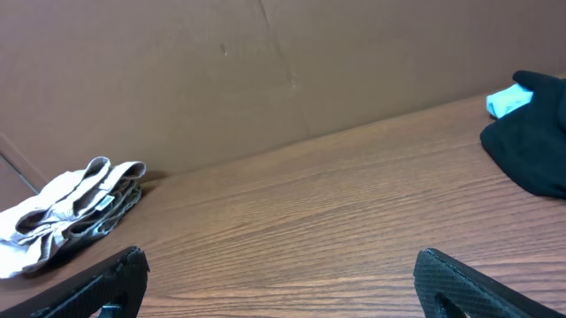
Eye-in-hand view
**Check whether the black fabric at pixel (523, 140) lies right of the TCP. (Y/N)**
Y

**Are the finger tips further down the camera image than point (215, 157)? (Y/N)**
Y

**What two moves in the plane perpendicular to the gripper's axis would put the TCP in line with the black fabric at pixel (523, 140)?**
right by 301mm / down by 55mm

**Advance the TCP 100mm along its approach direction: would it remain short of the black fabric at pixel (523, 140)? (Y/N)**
Y

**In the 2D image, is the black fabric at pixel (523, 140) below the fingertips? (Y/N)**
N

